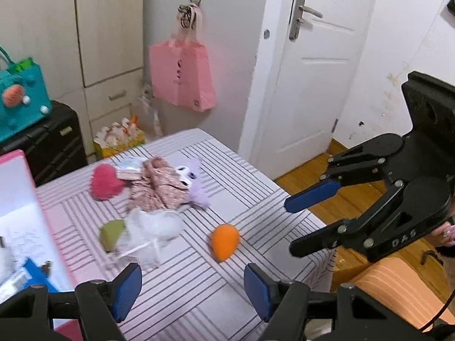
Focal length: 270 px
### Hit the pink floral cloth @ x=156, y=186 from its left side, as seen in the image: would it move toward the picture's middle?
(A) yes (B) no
(A)

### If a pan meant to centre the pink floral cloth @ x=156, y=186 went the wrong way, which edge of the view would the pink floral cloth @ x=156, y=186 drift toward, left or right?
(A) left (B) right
(A)

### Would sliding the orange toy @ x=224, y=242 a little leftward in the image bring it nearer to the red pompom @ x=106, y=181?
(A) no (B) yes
(B)

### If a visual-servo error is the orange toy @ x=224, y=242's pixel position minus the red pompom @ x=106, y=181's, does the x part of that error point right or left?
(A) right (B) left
(A)

